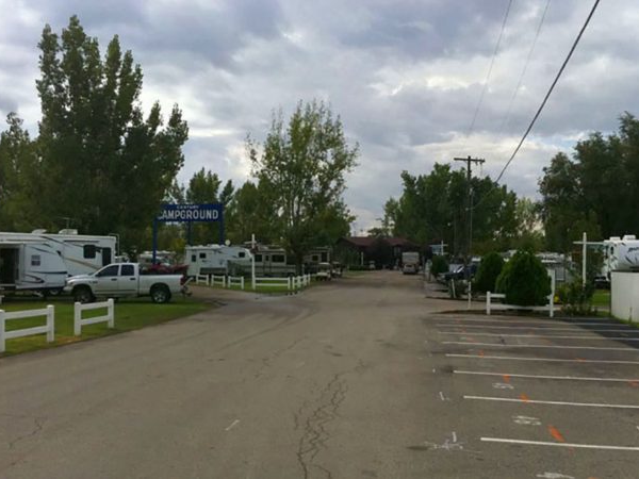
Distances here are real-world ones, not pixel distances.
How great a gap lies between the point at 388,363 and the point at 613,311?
1635 cm

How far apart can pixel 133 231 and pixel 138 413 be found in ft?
112

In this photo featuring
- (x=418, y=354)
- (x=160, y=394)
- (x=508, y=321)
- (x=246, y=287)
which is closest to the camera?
(x=160, y=394)

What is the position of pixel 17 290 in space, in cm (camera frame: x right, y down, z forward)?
(-1370, 230, 3123)

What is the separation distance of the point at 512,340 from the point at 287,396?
985cm

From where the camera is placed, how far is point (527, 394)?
1039 centimetres

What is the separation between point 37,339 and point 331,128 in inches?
1804

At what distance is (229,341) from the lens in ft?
55.2

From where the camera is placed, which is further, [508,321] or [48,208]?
[48,208]

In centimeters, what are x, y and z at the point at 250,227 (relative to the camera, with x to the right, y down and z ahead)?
(-740, -132, 7461)

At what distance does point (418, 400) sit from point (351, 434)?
2.26 m

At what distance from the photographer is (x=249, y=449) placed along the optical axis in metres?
6.96

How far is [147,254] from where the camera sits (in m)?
67.1

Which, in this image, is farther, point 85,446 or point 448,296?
point 448,296

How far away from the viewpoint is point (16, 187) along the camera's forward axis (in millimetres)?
49758

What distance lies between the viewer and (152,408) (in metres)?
8.86

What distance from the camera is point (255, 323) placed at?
873 inches

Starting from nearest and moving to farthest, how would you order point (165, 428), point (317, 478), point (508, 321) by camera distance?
1. point (317, 478)
2. point (165, 428)
3. point (508, 321)

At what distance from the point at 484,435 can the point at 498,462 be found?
105 centimetres

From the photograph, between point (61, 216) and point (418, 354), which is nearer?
point (418, 354)

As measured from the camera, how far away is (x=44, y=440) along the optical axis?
7.22 metres

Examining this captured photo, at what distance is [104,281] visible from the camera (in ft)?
99.3

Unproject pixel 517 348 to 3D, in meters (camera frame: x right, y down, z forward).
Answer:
(4.57, 2.53, 16.20)
